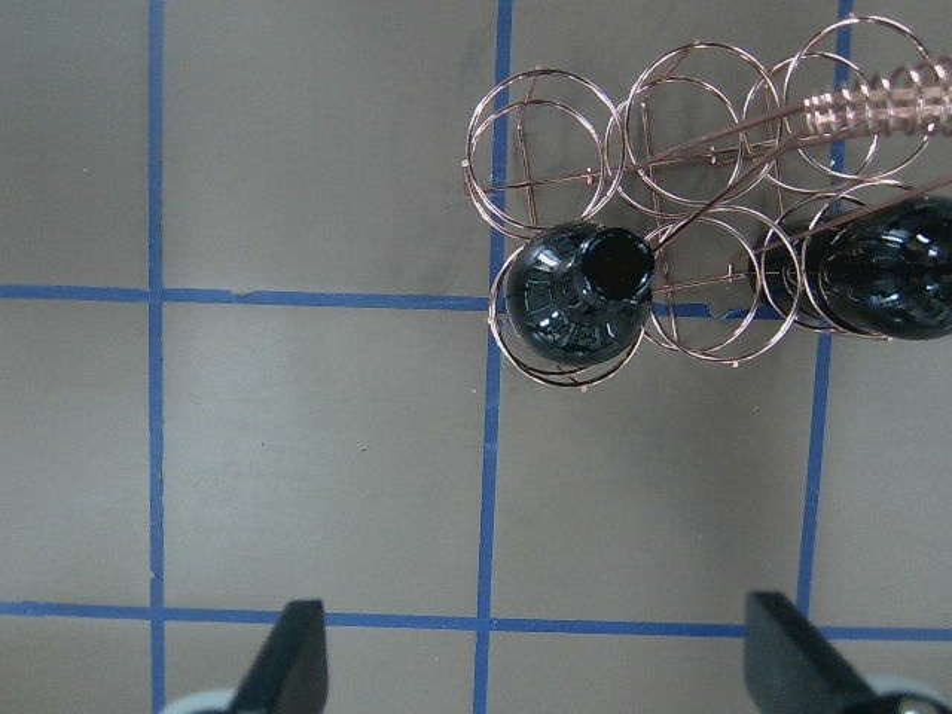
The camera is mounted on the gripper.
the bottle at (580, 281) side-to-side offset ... 2.3 cm right.
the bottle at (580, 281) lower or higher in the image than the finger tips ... Higher.
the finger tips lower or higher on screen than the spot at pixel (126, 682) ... Higher.
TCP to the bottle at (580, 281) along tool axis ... 8.7 cm.
